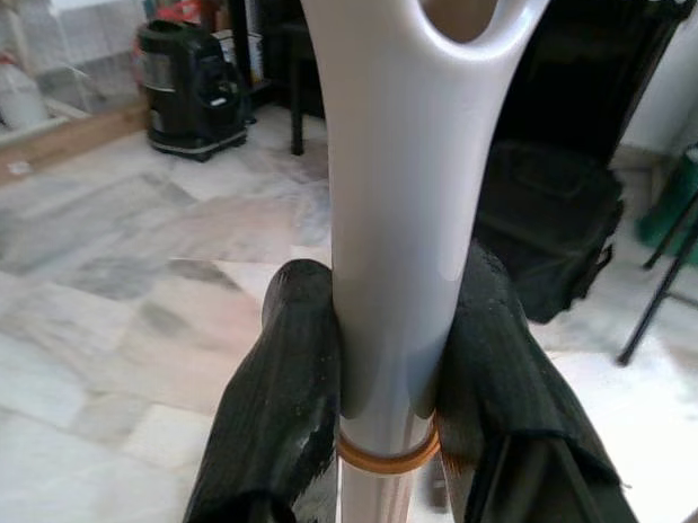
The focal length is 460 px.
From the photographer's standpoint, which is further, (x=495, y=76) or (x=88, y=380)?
(x=88, y=380)

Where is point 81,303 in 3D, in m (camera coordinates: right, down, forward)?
(-0.614, 0.097, 1.039)

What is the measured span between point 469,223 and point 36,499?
1.001 m

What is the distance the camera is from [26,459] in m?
0.813

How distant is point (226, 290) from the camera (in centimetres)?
110.2

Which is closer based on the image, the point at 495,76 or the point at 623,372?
the point at 495,76

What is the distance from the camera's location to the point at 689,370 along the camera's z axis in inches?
40.06

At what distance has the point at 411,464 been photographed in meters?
0.103

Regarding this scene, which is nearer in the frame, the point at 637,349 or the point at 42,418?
the point at 42,418

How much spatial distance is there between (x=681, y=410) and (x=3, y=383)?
1372 millimetres

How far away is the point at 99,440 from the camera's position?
2.733ft

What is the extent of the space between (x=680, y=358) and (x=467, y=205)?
1249 mm

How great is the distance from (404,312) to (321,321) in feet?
0.047

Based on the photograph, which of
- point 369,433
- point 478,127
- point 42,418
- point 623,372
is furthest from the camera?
point 623,372

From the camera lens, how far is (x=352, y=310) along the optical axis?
73 mm

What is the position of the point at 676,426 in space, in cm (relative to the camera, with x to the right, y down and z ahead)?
(65.8, 33.3, 90.6)

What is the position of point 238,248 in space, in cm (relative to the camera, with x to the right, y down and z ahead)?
(-29.6, -3.4, 122.1)

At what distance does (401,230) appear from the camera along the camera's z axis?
61 mm

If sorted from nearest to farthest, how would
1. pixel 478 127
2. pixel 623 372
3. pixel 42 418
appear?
pixel 478 127
pixel 42 418
pixel 623 372

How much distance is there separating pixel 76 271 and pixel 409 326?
1254mm

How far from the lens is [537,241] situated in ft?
3.129

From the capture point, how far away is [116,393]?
88.7cm

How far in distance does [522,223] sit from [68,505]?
3.353 feet
